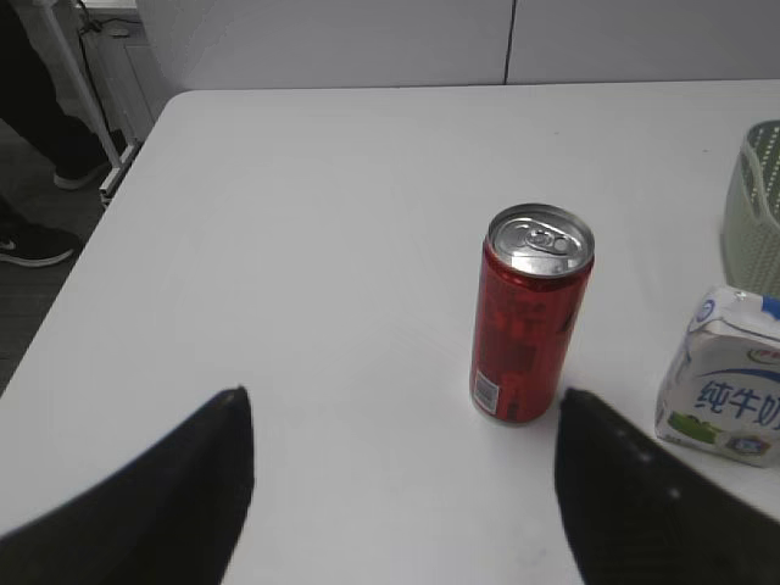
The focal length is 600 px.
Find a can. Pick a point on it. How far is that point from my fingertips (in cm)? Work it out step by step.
Where the fingertips would meet: pixel (404, 437), depth ≈ 12.0 cm
Can: pixel (538, 249), depth ≈ 29.3 cm
Forward = object depth − fingertip depth = 29.3 − 12.0 = 17.3 cm
Right of the fingertips ≈ 6.9 cm
Down from the fingertips ≈ -4.5 cm
Straight-line distance = √(forward² + right² + down²) = √(17.3² + 6.9² + (-4.5)²) = 19.2 cm
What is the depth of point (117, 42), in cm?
129.3
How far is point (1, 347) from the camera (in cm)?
127.2
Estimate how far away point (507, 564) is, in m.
0.317
